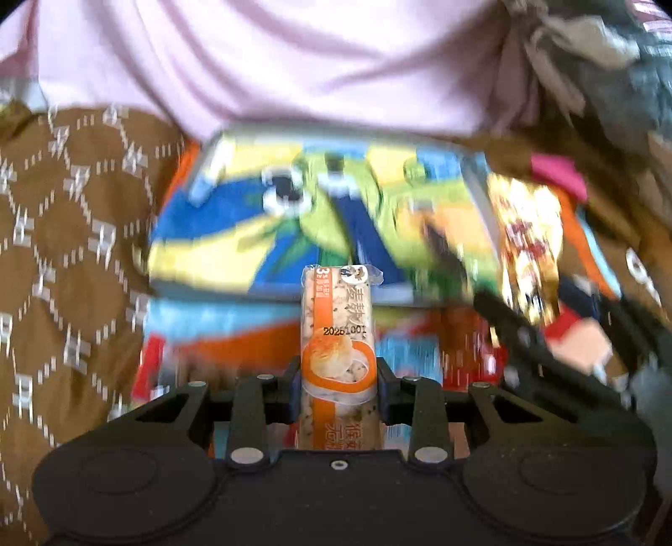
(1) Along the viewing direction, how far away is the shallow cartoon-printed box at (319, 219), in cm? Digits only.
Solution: 32.4
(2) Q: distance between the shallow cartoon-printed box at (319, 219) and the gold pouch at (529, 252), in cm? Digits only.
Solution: 21.5
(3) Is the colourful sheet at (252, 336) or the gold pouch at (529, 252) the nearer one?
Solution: gold pouch
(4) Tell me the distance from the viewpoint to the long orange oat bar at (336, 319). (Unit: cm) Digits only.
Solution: 14.1
